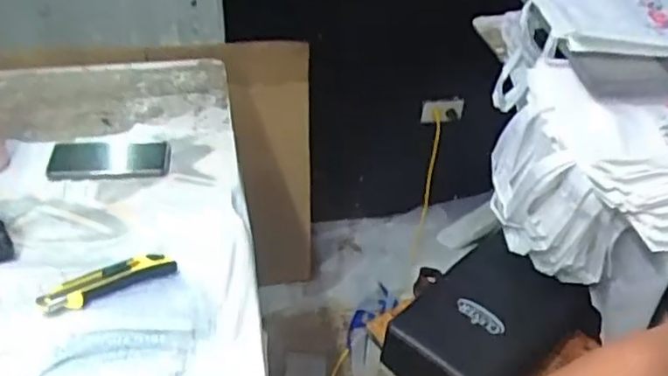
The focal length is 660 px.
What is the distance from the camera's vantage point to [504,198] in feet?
3.67

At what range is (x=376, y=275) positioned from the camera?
186.6cm

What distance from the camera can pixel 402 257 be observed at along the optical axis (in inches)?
74.20

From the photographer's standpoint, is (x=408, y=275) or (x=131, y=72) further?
(x=408, y=275)

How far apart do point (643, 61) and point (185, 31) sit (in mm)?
921

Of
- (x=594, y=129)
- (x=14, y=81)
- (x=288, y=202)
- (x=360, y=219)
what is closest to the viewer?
(x=594, y=129)

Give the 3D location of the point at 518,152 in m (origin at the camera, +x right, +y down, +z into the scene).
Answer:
(0.307, -0.059, 1.099)

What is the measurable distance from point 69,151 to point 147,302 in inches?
13.31

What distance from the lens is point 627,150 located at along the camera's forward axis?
942 mm

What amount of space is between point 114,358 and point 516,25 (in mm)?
1087

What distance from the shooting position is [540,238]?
3.454 ft

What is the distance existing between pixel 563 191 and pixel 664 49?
0.33 metres

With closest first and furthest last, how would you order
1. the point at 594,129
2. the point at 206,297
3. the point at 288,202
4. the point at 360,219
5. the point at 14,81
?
the point at 206,297 < the point at 594,129 < the point at 14,81 < the point at 288,202 < the point at 360,219

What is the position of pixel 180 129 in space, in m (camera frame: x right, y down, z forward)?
(-0.243, -0.092, 1.044)

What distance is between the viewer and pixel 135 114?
3.536ft

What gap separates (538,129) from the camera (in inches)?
41.46

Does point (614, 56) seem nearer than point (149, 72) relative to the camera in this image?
Yes

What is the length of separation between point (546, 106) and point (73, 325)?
76.3cm

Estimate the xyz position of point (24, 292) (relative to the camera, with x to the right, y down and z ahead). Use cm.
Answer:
(-33.1, 11.2, 70.4)

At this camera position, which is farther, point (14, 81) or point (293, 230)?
point (293, 230)

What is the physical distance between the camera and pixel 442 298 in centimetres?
110.2

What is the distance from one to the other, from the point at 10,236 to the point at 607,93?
0.90 m

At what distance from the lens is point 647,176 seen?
35.30 inches
